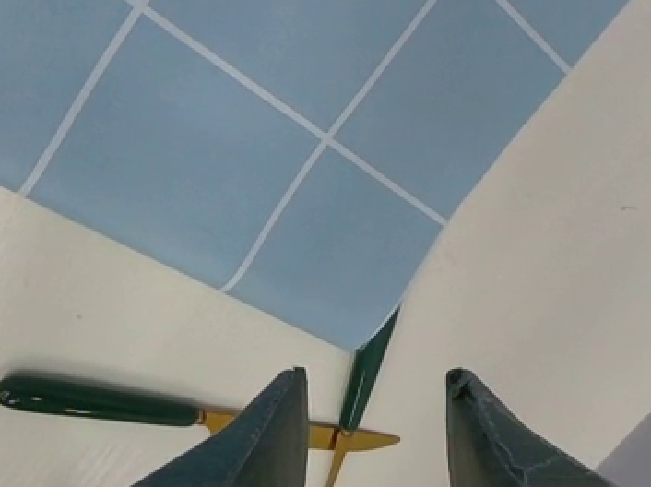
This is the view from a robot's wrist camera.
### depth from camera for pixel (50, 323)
Approximately 28.9 centimeters

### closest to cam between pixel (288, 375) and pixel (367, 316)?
Pixel (288, 375)

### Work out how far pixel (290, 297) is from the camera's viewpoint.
Approximately 31.6 centimeters

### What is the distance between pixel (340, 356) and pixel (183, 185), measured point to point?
Approximately 11.5 centimeters

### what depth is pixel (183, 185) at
Approximately 27.8 centimeters

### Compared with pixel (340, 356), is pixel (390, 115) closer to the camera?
Yes

